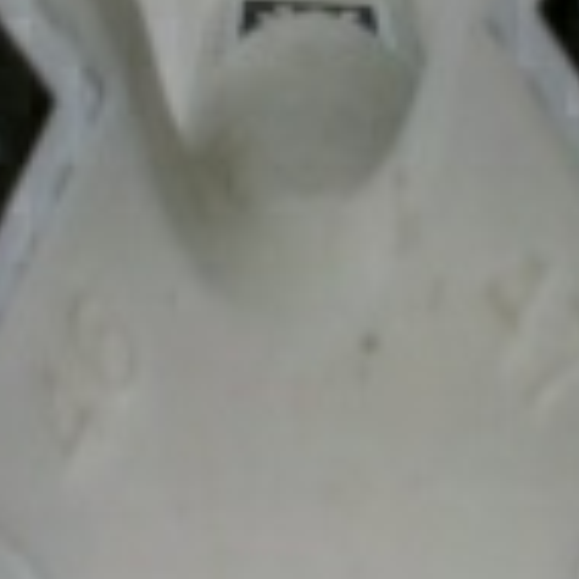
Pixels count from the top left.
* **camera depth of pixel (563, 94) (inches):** 2.9
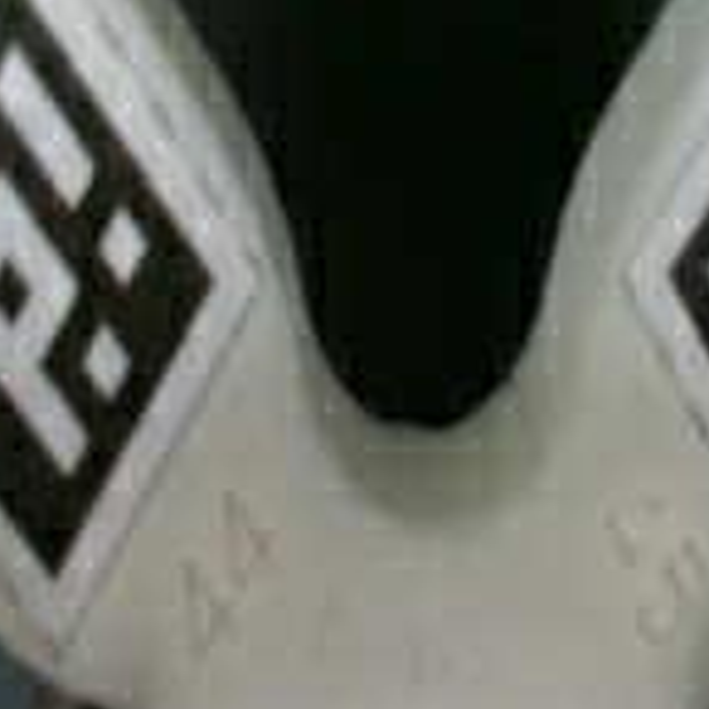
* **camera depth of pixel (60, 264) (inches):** 2.4
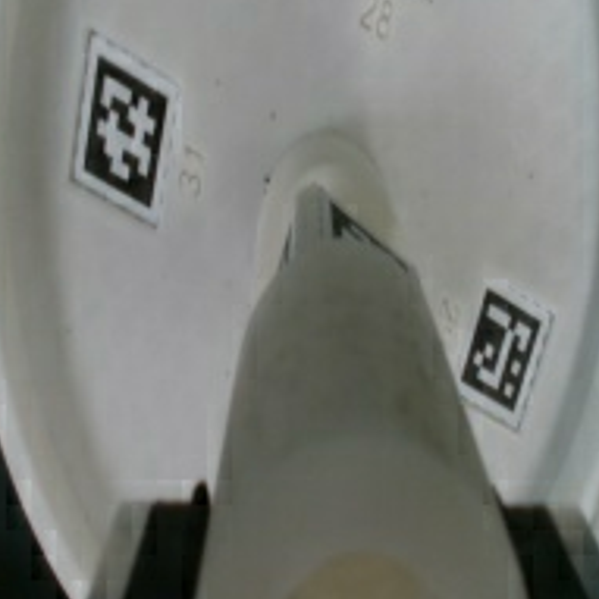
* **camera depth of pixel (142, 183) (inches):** 5.8
